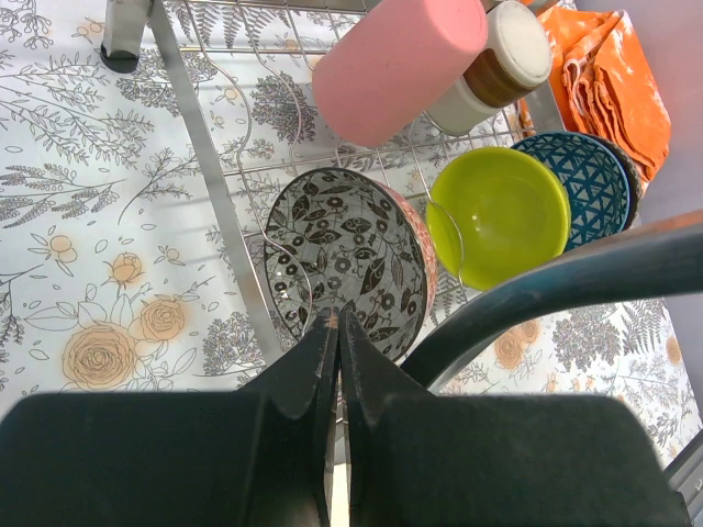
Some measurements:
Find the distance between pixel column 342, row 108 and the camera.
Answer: That's 0.293 m.
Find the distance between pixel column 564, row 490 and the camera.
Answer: That's 0.029 m.
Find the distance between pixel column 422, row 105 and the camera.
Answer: That's 0.294 m.
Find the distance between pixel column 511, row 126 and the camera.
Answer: That's 0.514 m.
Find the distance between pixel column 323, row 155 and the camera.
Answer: That's 0.367 m.
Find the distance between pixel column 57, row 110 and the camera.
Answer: That's 0.268 m.
